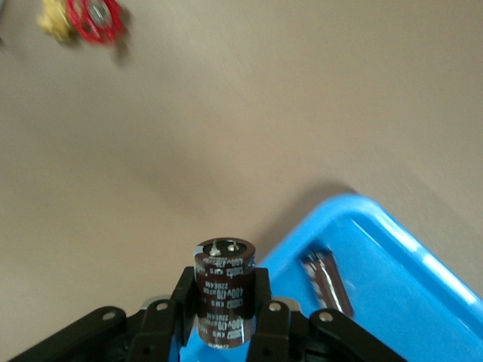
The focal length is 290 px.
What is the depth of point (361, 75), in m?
0.252
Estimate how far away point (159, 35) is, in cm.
27.1
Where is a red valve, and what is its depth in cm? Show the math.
Position in the image: (95, 17)
Endpoints: (70, 22), (121, 22)
Apparent size = 121 - 70 = 51 px
Real size ≈ 4.5 cm
Depth = focal length × real size / apparent size = 290 × 4.5 / 51 = 25.6 cm
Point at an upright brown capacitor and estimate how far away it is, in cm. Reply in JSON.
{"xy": [223, 263], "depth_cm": 13.0}
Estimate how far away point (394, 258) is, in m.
0.263
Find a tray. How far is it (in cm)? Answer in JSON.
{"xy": [385, 279], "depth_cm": 26.6}
